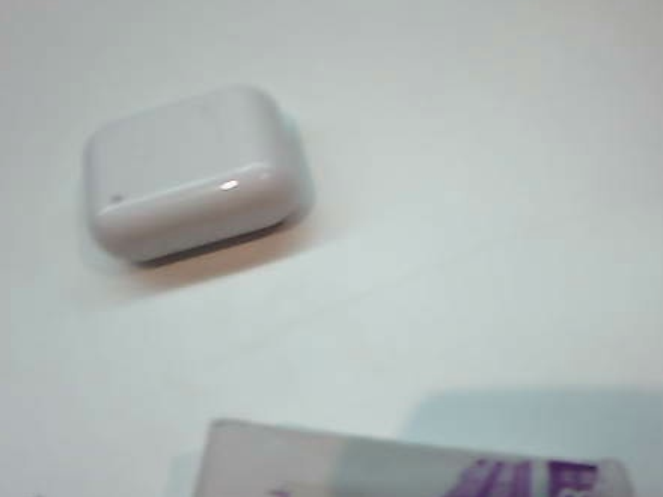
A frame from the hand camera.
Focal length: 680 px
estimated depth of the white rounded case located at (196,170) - 18.0 cm
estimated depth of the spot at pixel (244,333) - 17.6 cm
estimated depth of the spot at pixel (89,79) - 23.4 cm
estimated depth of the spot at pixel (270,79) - 22.0 cm
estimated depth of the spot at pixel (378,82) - 21.1 cm
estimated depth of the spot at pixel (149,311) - 18.5 cm
